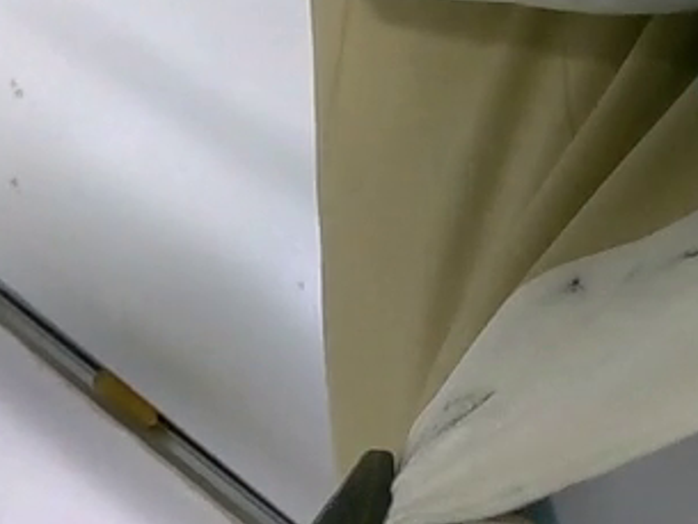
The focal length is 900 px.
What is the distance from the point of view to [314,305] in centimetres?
33.9

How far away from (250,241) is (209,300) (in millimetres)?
32

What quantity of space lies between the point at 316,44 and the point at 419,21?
45mm

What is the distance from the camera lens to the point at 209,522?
14.61 inches

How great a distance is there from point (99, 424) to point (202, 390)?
6.0cm

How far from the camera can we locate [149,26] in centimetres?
36.9

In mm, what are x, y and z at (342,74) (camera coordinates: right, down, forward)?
(-1, -53, 267)

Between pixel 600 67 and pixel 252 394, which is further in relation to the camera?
pixel 252 394

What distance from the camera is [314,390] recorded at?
343 mm

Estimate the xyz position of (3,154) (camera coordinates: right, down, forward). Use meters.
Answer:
(-0.152, -0.047, 0.420)

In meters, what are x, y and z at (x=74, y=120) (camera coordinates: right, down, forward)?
(-0.114, -0.058, 0.396)

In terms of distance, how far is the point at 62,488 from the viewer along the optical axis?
41.6 cm

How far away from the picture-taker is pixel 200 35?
35.6cm

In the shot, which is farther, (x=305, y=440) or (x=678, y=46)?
(x=305, y=440)

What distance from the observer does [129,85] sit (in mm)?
377

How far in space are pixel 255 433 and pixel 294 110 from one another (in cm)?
12.6

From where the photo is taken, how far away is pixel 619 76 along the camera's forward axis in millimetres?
210

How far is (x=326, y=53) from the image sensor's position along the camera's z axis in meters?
0.274

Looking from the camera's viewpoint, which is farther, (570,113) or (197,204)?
(197,204)

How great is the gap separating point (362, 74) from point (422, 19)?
0.97 inches

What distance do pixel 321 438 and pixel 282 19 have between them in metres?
0.154
